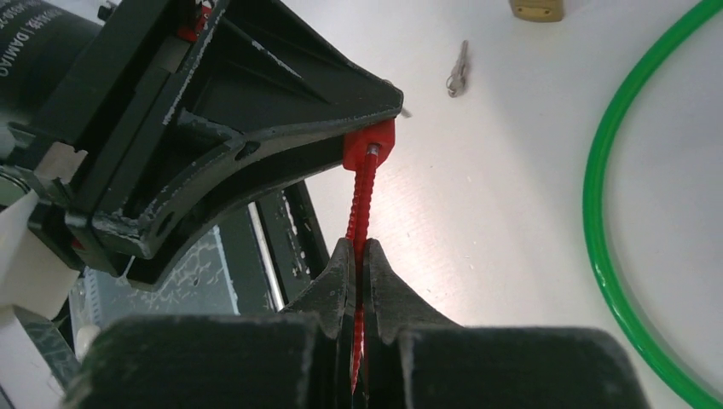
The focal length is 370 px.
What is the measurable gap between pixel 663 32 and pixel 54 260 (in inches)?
13.68

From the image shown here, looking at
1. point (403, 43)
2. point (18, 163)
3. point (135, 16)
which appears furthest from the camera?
point (403, 43)

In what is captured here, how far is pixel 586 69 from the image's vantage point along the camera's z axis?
0.871 feet

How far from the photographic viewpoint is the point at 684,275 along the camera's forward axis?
22.9 cm

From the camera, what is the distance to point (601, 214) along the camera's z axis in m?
0.251

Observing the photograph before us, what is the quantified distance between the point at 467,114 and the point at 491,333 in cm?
30.1

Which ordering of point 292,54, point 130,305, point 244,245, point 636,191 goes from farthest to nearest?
point 130,305 > point 244,245 > point 636,191 > point 292,54

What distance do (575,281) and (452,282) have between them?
91 millimetres

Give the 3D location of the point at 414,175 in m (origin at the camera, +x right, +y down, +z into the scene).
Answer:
(0.045, -0.026, 0.333)

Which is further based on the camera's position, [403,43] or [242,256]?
[242,256]

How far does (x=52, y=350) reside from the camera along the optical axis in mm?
101

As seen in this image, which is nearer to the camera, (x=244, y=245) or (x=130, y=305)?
(x=244, y=245)

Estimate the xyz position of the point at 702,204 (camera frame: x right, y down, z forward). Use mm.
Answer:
(211, 0, 227)

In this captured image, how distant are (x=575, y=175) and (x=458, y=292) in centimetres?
12.7

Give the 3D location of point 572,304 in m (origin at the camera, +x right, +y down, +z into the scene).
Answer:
(0.149, 0.072, 0.261)

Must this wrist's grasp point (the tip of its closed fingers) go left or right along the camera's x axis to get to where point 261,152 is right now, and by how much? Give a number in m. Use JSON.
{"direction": "left", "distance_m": 0.033}

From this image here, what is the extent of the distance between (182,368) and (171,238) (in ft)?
0.409

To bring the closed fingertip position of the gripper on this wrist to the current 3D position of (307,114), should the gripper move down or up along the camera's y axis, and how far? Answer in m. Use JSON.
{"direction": "up", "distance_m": 0.050}

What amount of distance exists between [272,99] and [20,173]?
7.5 cm

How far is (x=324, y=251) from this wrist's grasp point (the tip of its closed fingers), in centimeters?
24.0

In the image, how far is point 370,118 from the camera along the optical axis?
0.499 feet

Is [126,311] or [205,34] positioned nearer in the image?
[205,34]

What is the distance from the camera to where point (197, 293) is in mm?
483

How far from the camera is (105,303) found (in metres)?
0.619

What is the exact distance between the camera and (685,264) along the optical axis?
0.754ft

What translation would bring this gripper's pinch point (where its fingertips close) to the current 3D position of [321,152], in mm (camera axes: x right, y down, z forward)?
(-20, -42, 30)

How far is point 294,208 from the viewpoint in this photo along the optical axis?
1.341 feet
